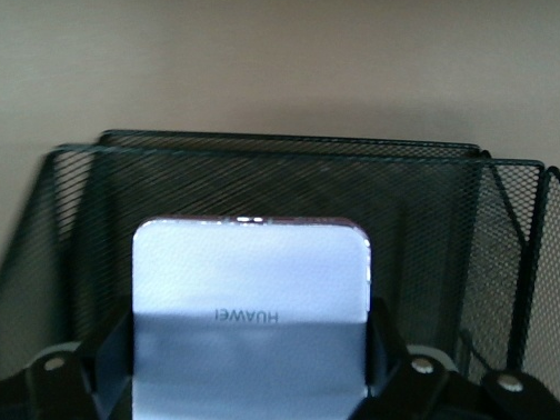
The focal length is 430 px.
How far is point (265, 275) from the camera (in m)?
0.134
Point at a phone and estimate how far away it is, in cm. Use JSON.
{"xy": [250, 277], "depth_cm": 13.4}
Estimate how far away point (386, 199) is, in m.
0.286
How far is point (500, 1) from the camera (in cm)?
27.9
